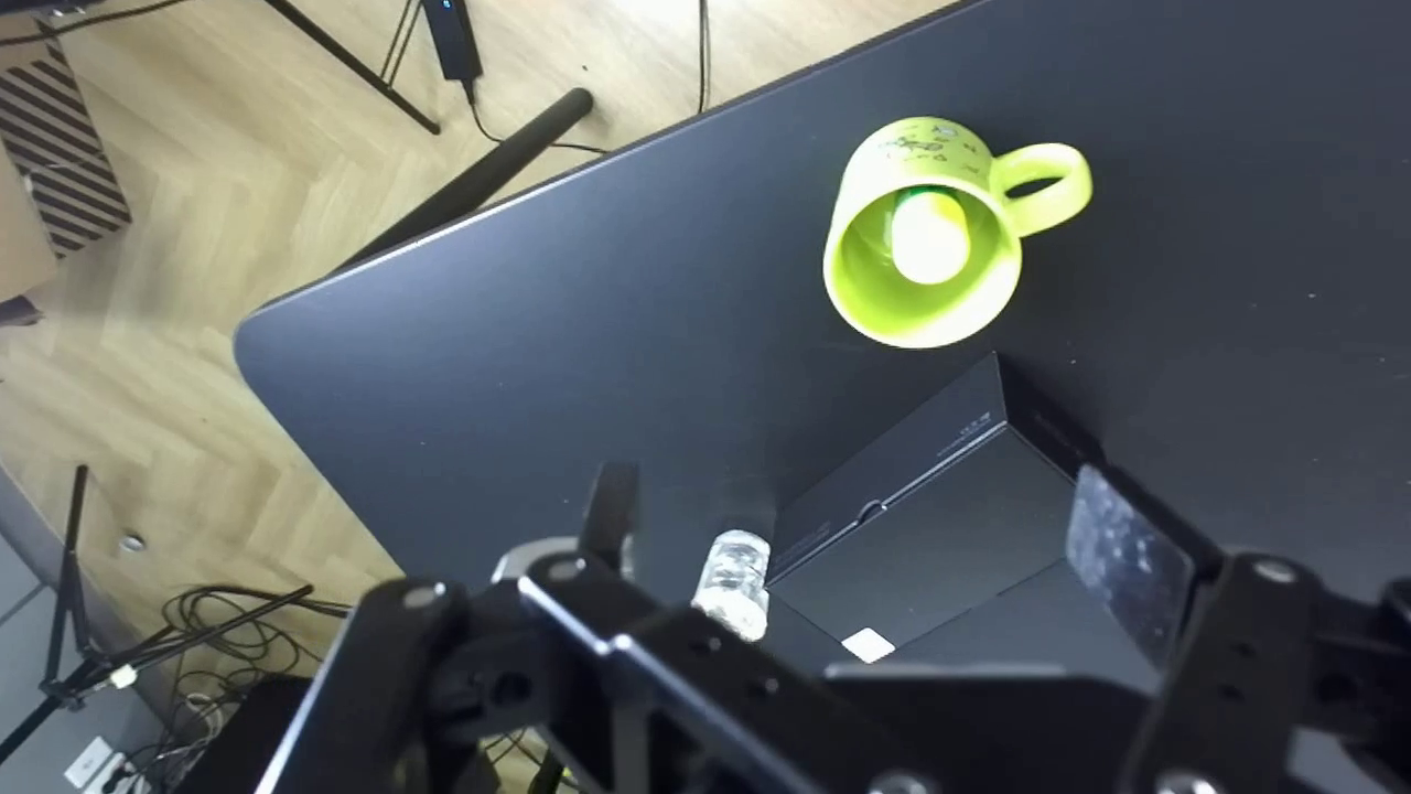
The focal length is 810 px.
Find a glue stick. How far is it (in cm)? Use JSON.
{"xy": [928, 237], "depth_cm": 33.5}
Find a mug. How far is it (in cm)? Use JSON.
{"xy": [938, 149], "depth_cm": 37.0}
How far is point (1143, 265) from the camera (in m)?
0.444
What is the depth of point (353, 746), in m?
0.082
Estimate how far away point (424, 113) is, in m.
1.300
